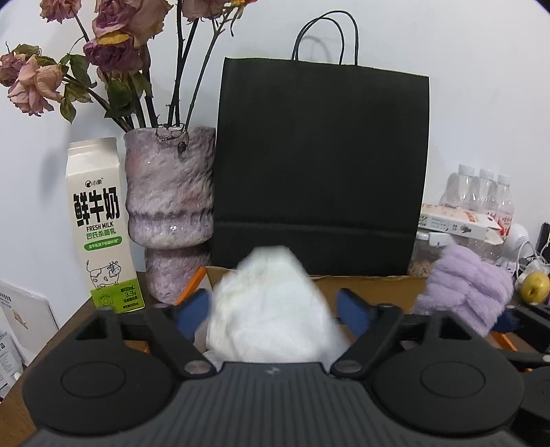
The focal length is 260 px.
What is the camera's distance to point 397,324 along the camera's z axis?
82 mm

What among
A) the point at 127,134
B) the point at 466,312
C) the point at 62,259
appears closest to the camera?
the point at 466,312

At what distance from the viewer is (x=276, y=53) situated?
32.9 cm

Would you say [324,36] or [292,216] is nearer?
[292,216]

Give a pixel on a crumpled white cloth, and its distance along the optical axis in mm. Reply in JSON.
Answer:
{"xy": [271, 306], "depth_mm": 135}

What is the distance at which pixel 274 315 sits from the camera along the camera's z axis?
0.131 metres

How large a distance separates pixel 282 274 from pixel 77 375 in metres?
0.122

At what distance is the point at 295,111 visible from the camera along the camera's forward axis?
0.261 m

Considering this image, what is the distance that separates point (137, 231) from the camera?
285 millimetres

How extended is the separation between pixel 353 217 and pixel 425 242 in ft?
0.370

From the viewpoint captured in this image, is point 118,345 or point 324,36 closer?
point 118,345

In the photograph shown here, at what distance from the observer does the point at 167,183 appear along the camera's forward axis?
27.0cm

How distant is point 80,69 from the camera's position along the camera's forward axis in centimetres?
21.4

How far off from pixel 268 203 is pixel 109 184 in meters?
0.192

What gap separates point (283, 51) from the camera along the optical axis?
327 mm

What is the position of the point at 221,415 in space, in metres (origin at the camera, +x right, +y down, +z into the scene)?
(-0.011, 0.039, 0.042)

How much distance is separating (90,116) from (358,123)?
0.455 metres

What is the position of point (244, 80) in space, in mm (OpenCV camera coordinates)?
(-33, -167, 254)

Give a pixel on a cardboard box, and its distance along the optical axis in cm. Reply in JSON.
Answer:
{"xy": [371, 290], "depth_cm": 30.0}

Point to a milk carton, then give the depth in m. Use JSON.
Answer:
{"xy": [99, 227], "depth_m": 0.255}

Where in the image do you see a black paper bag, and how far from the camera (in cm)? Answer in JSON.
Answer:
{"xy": [320, 164], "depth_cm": 27.7}
